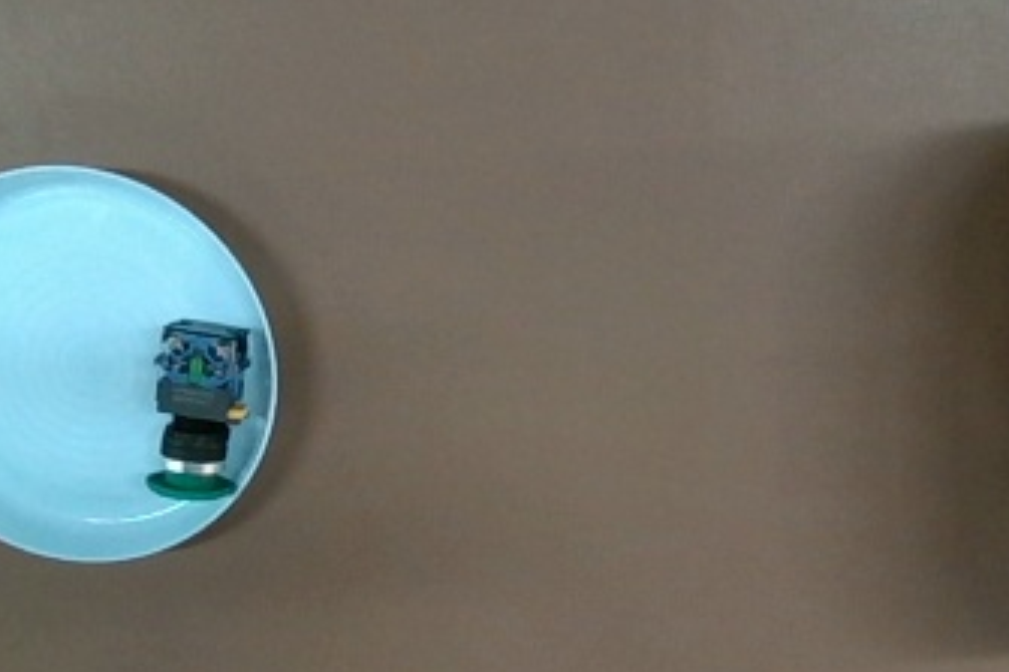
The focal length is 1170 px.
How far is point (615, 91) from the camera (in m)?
0.515
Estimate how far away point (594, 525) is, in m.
0.560
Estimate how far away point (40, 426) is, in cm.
55.0
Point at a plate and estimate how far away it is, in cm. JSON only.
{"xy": [28, 299], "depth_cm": 53.7}
